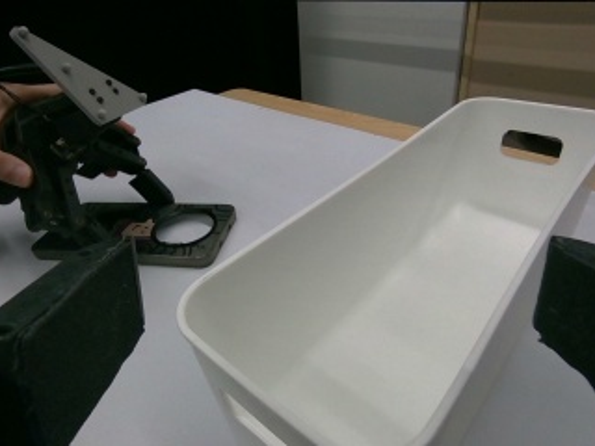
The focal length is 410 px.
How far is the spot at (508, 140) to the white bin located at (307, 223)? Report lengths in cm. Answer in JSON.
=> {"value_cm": 192.8}
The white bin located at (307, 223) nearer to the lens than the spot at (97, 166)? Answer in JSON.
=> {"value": true}
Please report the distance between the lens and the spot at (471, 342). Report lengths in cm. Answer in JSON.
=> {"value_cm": 23.3}
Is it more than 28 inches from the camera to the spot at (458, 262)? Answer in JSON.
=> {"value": false}
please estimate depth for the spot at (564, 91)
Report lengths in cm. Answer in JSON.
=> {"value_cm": 124.2}
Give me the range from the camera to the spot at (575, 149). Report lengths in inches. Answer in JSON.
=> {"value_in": 10.8}
